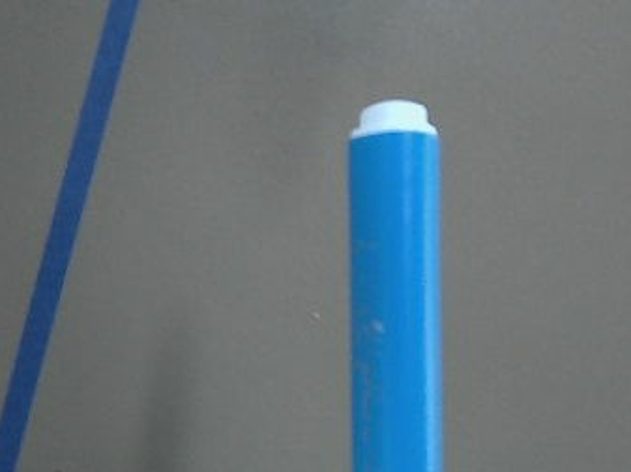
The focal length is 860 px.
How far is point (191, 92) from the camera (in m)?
0.331
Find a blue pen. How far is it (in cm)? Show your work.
Location: (394, 139)
Endpoints: (353, 410), (441, 409)
Size in the image = √((441 - 353)² + (410 - 409)²) = 88 px
True size ≈ 1.4 cm
Depth = focal length × true size / size in the image = 860 × 1.4 / 88 = 13.7 cm
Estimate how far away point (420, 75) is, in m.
0.337
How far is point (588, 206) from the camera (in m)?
0.352
